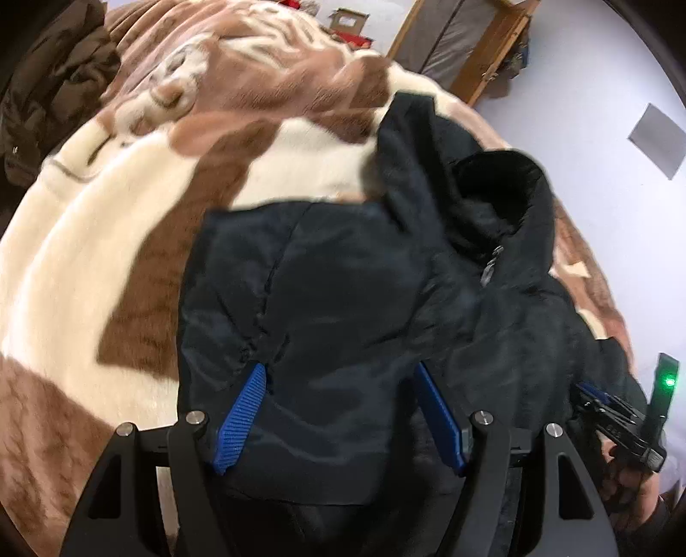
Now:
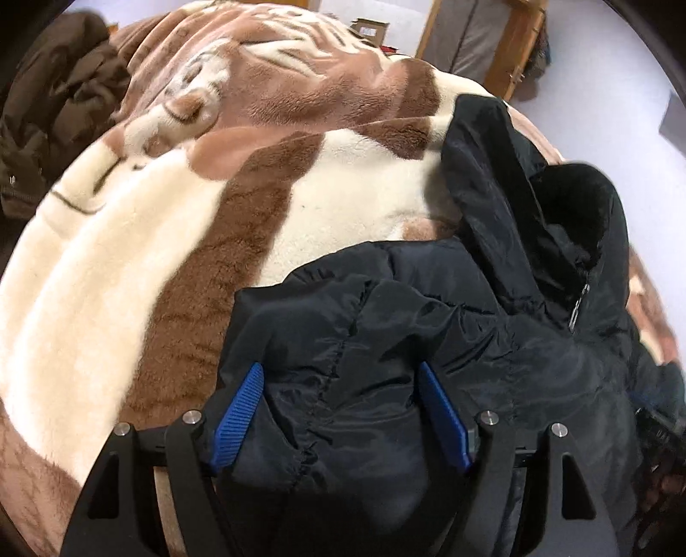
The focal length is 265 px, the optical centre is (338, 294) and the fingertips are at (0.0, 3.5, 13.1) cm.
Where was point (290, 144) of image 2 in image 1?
[253, 129]
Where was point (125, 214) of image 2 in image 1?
[116, 182]
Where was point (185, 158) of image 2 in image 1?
[166, 138]
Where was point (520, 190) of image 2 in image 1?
[437, 168]
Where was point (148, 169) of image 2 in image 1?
[135, 146]
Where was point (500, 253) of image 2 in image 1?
[412, 215]
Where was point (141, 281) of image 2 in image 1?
[130, 231]
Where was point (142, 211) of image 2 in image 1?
[130, 180]
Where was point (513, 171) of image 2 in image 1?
[433, 153]
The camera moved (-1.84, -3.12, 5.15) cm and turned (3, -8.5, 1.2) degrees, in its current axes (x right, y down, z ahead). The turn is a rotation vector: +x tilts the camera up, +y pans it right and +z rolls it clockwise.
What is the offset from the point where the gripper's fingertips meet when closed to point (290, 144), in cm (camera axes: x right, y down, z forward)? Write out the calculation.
In image 1: (253, 129)
Lens distortion: too large to triangulate
Depth: about 23.7 cm
Right of the camera: about -4.9 cm
Down from the camera: about -15.5 cm
From the fingertips = (right, down, depth) - fingertips = (-4.9, -15.5, 23.7) - (0.0, 3.5, 13.1) = (-4.9, -19.0, 10.6) cm
Between the fingers? no
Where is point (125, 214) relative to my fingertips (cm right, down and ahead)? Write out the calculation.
In image 1: (116, 182)
Lens distortion: too large to triangulate
Depth: about 14.8 cm
Right of the camera: about -16.5 cm
Down from the camera: about -6.2 cm
From the fingertips = (right, down, depth) - fingertips = (-16.5, -6.2, 14.8) - (0.0, 3.5, 13.1) = (-16.5, -9.7, 1.7) cm
Between the fingers? no
